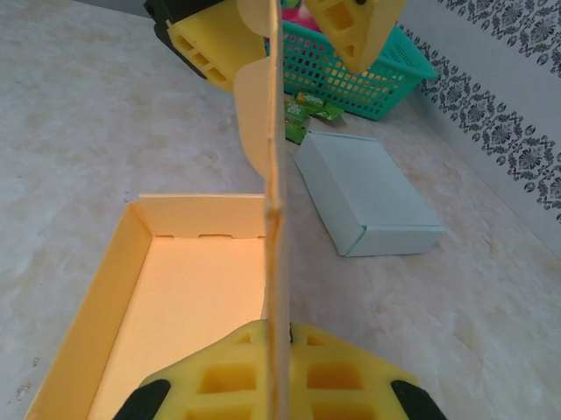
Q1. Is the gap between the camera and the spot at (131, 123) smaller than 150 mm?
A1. nope

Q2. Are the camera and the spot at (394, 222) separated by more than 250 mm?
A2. yep

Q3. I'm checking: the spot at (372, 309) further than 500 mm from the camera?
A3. nope

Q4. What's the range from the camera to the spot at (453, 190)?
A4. approximately 497 mm

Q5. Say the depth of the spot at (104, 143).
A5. approximately 332 mm

